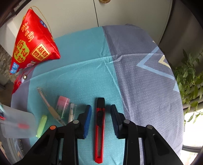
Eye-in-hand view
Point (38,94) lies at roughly 6 in from the camera.
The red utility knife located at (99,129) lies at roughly 4 in from the camera.
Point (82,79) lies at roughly 6 in from the camera.
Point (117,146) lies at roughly 4 in from the camera.
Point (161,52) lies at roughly 6 in from the camera.
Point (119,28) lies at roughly 8 in from the camera.
